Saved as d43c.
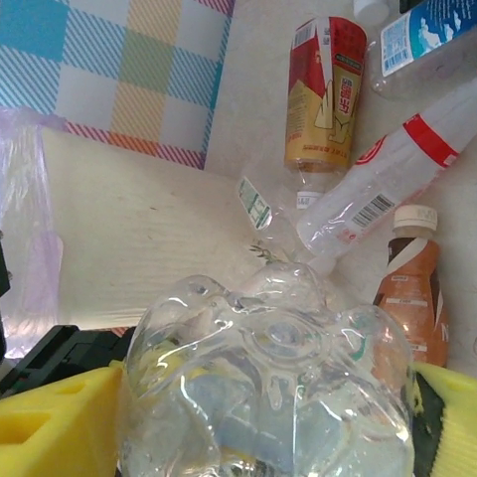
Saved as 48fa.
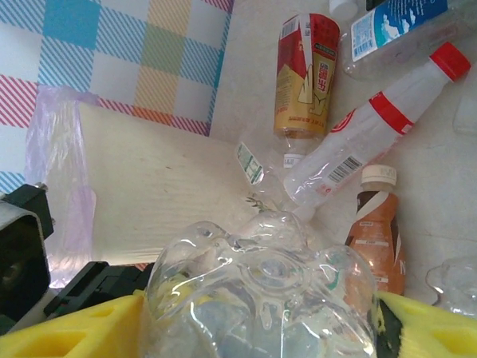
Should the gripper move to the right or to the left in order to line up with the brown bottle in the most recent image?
Right.
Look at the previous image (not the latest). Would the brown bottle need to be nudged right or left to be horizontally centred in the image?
Left.
